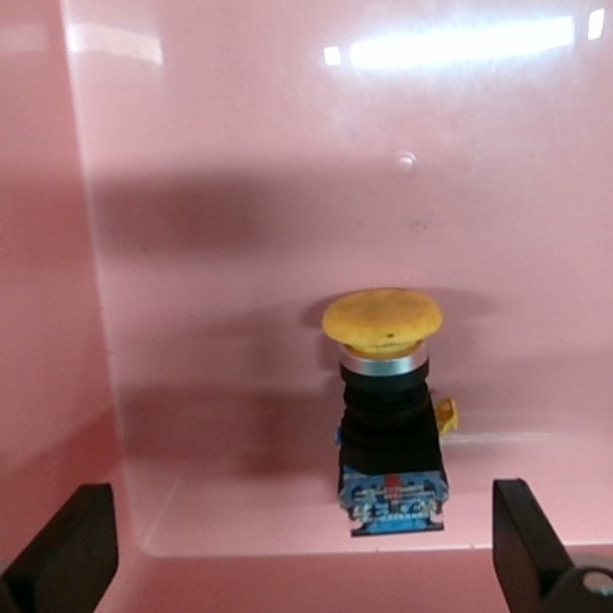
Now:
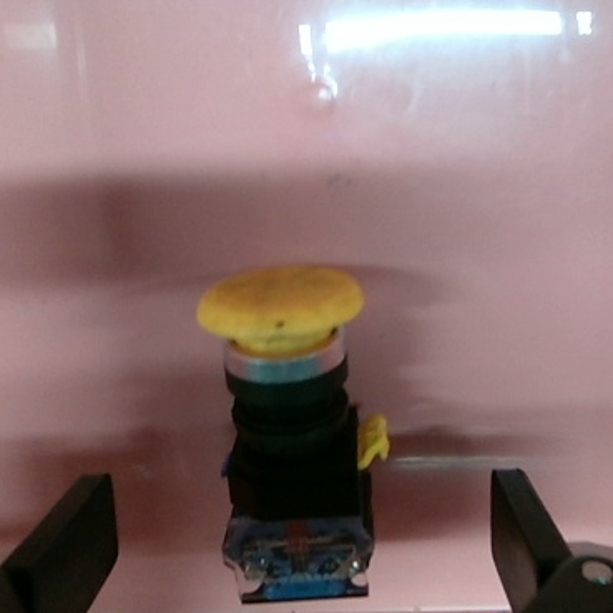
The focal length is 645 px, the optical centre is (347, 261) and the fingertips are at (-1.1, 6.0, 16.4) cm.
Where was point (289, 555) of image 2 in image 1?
[387, 500]
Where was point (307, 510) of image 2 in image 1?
[400, 467]
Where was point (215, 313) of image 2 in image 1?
[340, 326]
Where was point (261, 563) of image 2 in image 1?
[366, 507]
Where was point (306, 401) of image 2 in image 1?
[400, 389]
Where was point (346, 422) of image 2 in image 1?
[427, 404]
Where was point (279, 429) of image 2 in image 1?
[380, 408]
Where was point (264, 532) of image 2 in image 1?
[370, 483]
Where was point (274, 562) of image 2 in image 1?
[376, 505]
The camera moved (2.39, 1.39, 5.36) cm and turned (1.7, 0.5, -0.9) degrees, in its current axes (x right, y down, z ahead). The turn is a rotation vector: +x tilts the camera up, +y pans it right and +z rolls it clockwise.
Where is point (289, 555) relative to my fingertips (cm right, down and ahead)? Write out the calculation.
Same point in image 1: (387, 500)
Lens distortion: small
Without the rotation = (387, 500) rotated by (-1.7, -0.5, 0.9) degrees = (378, 522)
Parallax in x = 378 - 289 = 89 px
Pixels from centre = 378 - 347 = 31 px
Depth = (focal length * move right - pixels from centre * move ahead) / parallax = (645 * 2.39 - 31 * 5.36) / 89 = (1541.55 - 166.16) / 89 = 1375.39 / 89 = 15.5 cm
Right of the camera = (x - centre x) * depth / focal length = (289 - 347) * 15.5 / 645 = -1.4 cm
Down from the camera = (y - centre y) * depth / focal length = (555 - 261) * 15.5 / 645 = 7.1 cm
From the fingertips = (right, down, depth) - fingertips = (-1.4, 7.1, 15.5) - (-1.1, 6.0, 16.4) = (-0.3, 1.1, -0.9) cm
Would the fingertips close on that exact spot? yes
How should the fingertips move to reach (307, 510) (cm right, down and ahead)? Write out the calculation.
Same point in image 1: (400, 467)
Lens distortion: small
Without the rotation = (400, 467) rotated by (-1.7, -0.5, 0.9) degrees = (391, 489)
Parallax in x = 391 - 307 = 84 px
Pixels from centre = 391 - 347 = 44 px
Depth = (focal length * move right - pixels from centre * move ahead) / parallax = (645 * 2.39 - 44 * 5.36) / 84 = (1541.55 - 235.84) / 84 = 1305.71 / 84 = 15.5 cm
Right of the camera = (x - centre x) * depth / focal length = (307 - 347) * 15.5 / 645 = -1.0 cm
Down from the camera = (y - centre y) * depth / focal length = (510 - 261) * 15.5 / 645 = 6.0 cm
From the fingertips = (right, down, depth) - fingertips = (-1.0, 6.0, 15.5) - (-1.1, 6.0, 16.4) = (0.1, 0.0, -0.9) cm
Would the fingertips close on that exact spot? yes
